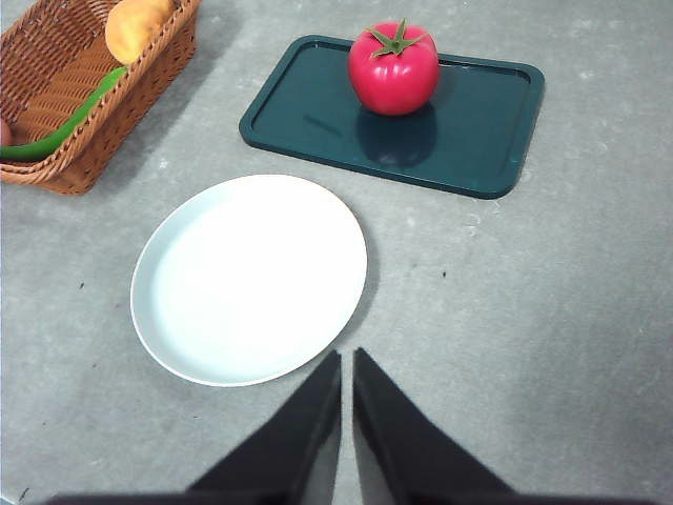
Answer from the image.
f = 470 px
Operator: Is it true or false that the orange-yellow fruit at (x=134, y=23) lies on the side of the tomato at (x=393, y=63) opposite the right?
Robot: true
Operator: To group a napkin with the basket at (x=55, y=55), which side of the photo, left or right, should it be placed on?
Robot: left
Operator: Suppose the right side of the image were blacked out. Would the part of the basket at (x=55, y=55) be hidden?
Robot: no
